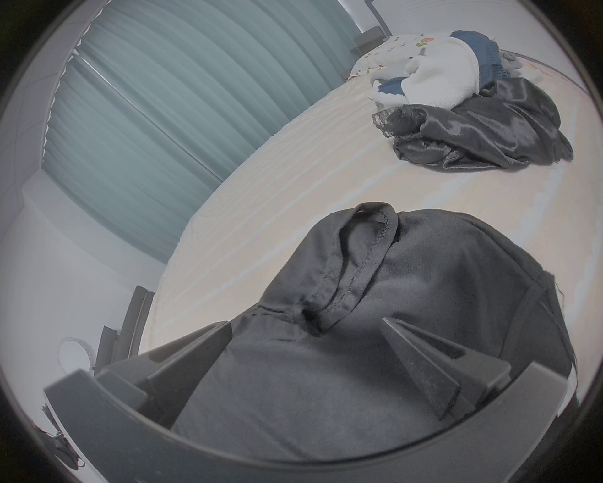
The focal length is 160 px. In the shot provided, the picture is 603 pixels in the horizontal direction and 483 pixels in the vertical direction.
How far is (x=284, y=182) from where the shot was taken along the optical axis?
1.131 ft

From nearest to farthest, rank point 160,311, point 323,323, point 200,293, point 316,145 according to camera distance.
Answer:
1. point 323,323
2. point 200,293
3. point 316,145
4. point 160,311

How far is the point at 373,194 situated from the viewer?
0.174 m

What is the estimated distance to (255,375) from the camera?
13.2 cm

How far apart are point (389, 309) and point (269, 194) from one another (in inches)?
13.01

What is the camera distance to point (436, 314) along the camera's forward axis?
8.0 centimetres

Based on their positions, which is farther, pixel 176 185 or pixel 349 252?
pixel 176 185

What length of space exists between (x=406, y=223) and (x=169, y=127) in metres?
1.679

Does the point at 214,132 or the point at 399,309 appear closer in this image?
the point at 399,309

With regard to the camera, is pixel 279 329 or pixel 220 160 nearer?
pixel 279 329

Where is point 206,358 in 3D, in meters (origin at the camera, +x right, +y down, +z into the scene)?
(-0.045, 0.055, 0.060)

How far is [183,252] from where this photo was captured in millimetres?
684

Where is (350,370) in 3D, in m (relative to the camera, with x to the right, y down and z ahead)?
(0.035, 0.090, 0.093)

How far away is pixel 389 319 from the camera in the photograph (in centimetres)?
8.6

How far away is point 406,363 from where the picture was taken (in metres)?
0.060

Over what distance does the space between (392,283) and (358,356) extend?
0.058 m

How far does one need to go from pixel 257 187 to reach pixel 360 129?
1.004ft

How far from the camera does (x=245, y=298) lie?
0.215 m

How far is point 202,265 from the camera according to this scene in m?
0.400

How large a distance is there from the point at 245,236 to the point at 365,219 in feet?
0.819

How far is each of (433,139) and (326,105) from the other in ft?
2.210

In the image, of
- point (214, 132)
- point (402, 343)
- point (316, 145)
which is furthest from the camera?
point (214, 132)

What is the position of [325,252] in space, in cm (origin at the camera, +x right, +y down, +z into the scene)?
(2.3, 1.0, 14.8)
